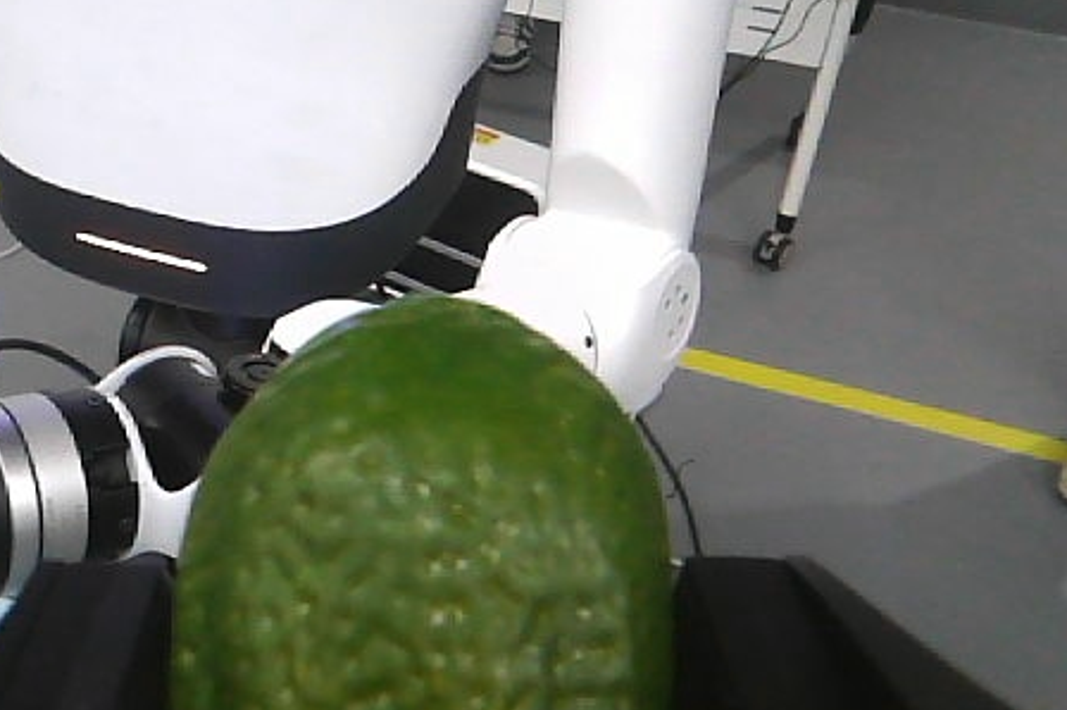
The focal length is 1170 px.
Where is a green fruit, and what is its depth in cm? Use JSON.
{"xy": [420, 663], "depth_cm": 9.6}
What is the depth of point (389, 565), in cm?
9.8
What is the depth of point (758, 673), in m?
0.10
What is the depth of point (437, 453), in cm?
10.2
